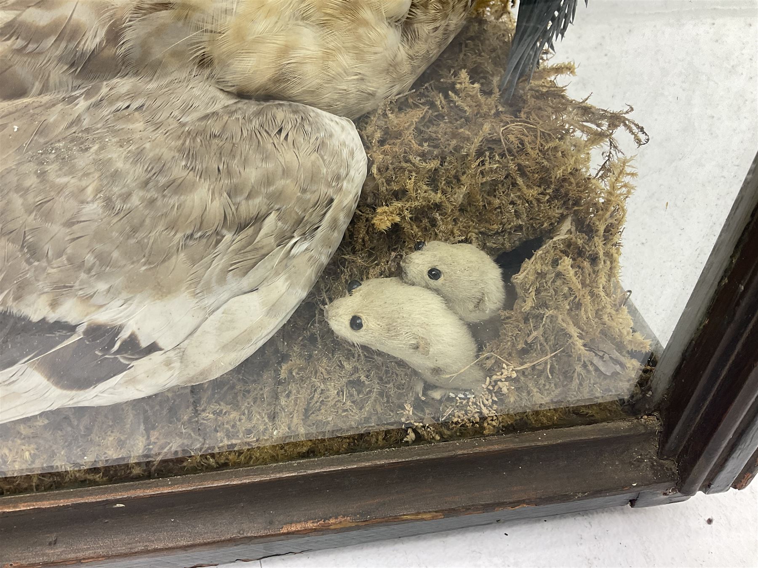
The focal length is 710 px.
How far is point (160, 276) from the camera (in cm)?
28.7
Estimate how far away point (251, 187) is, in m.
0.293
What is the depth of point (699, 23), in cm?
30.1
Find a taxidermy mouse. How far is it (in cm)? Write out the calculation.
Location: (410, 333)
Edges: (345, 296), (484, 376)
Size in pixels = sqrt((484 - 345)^2 + (376 - 296)^2) = 160 px
Physical size: about 7.5 cm
Depth = focal length * physical size / size in pixels = 710 * 7.5 / 160 = 33.3 cm
